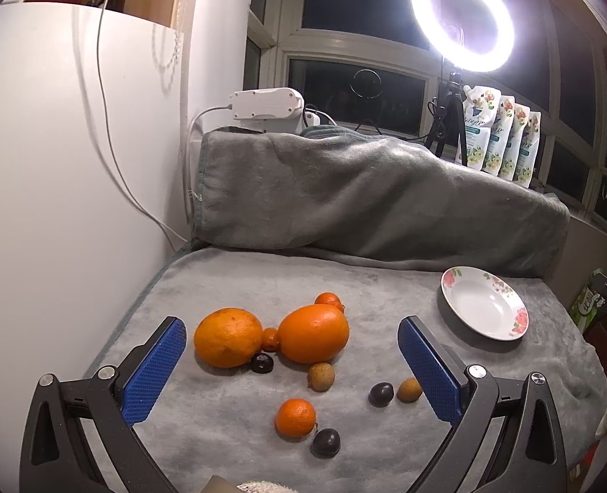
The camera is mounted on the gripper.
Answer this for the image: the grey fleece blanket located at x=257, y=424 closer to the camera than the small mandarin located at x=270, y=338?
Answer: Yes.
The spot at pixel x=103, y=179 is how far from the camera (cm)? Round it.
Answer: 21
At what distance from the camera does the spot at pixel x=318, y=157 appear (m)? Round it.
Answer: 0.35
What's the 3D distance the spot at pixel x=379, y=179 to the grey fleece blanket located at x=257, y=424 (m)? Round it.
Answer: 0.36
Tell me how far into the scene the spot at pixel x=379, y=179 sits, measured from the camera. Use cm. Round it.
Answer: 37
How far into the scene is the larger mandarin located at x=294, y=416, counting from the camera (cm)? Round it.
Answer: 17
